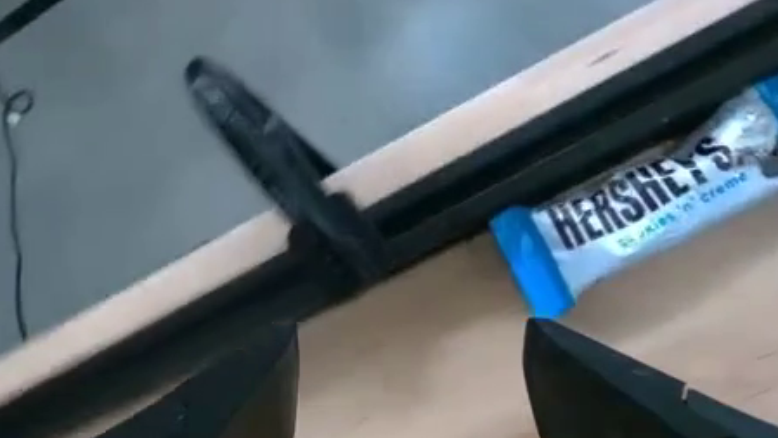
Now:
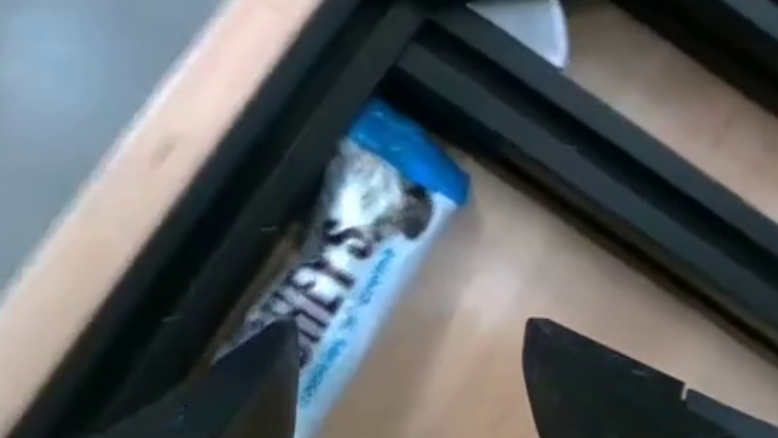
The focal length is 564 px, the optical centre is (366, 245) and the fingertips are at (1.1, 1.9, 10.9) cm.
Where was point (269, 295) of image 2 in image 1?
[636, 167]
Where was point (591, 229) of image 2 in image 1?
out of view
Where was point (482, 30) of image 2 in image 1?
out of view
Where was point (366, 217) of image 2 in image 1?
[739, 143]
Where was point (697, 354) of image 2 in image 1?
out of view
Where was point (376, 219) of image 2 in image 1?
[746, 148]
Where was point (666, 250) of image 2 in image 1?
out of view
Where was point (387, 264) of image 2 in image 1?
[736, 183]
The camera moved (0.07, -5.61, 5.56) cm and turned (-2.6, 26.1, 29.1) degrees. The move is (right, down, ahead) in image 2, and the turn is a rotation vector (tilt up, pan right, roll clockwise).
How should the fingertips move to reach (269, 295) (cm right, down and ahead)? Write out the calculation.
In image 1: (636, 167)
Lens distortion: small
With the camera's turn undone = (636, 167) rotated by (2.6, -26.1, -29.1) degrees = (301, 97)
Shift in y = 97 − 295 = -198 px
Pixels from centre = 97 − 245 = -148 px
Depth = (focal length × move down − pixels from centre × move ahead) ÷ shift = (564 × (-5.61) − (-148) × 5.56) ÷ (-198) = (-3164.04 − (-822.88)) ÷ (-198) = -2341.16 ÷ (-198) = 11.8 cm
Right of the camera = (x − centre x) × depth ÷ focal length = (269 − 366) × 11.8 ÷ 564 = -2.0 cm
Down from the camera = (y − centre y) × depth ÷ focal length = (295 − 245) × 11.8 ÷ 564 = 1.0 cm
Offset = (right, down, depth) − fingertips = (-2.0, 1.0, 11.8) − (1.1, 1.9, 10.9) = (-3.1, -0.9, 0.9) cm
If I closed now, would that point be between the fingertips? maybe
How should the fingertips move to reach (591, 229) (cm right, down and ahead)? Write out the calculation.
In image 1: out of view, so can't triangulate
Depth ≈ 13.4 cm
Right of the camera = (x − centre x) × depth ÷ focal length = (591 − 366) × 13.4 ÷ 564 = 5.3 cm
Down from the camera = (y − centre y) × depth ÷ focal length = (229 − 245) × 13.4 ÷ 564 = -0.4 cm
Offset = (right, down, depth) − fingertips = (5.3, -0.4, 13.4) − (1.1, 1.9, 10.9) = (4.2, -2.3, 2.5) cm
If I closed now, would that point be between the fingertips? no
